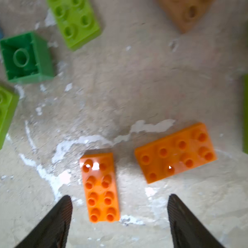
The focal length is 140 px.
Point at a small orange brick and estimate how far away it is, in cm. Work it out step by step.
Location: (101, 186)
Edge pixels: (95, 153), (104, 221)
Size in the image = √((104 - 95)² + (221 - 153)²) = 69 px
Real size ≈ 6.4 cm
Distance from the camera = focal length · real size / size in the image = 140 · 6.4 / 69 = 13.0 cm
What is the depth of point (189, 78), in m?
0.12
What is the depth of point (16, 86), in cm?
14.1
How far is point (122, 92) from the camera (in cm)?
12.9
